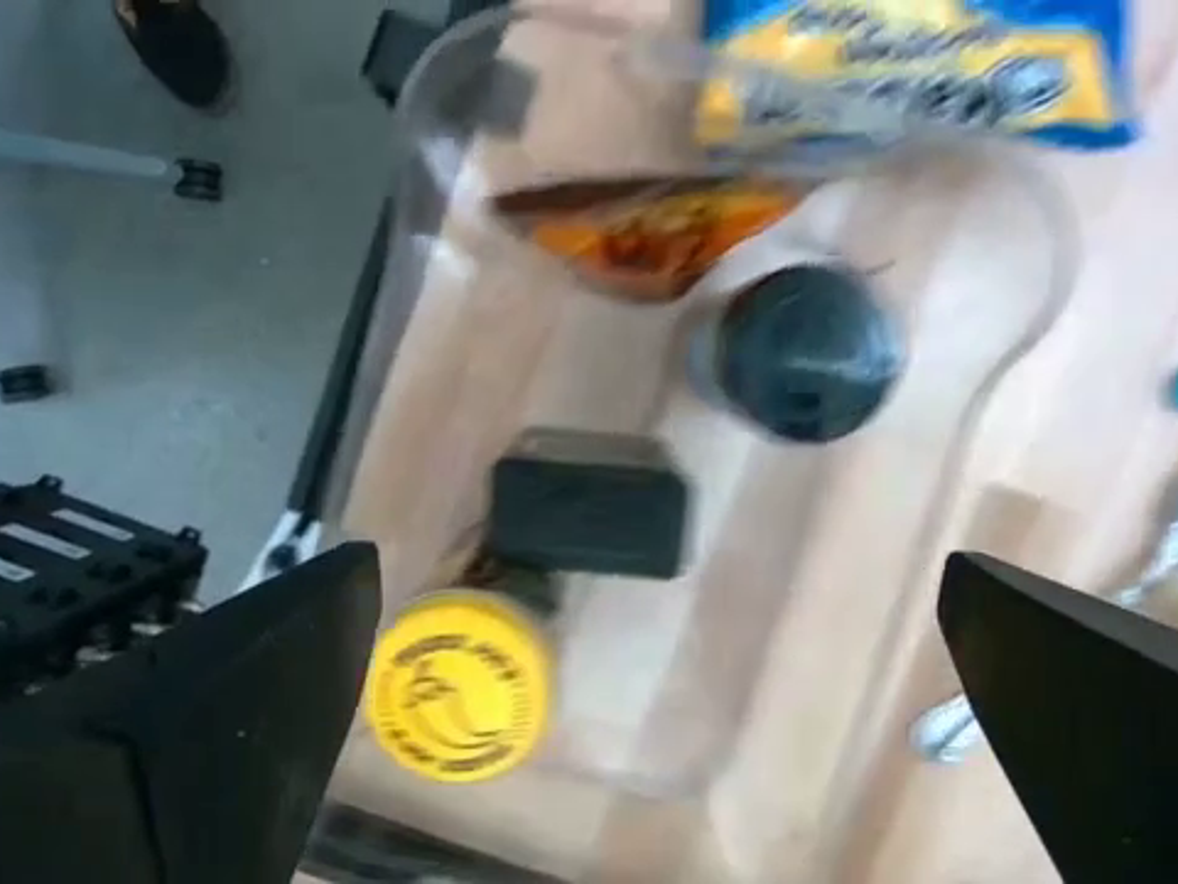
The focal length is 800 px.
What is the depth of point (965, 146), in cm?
29.3
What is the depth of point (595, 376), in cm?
30.5
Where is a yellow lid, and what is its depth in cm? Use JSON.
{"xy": [457, 703], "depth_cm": 20.1}
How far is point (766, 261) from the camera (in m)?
0.298
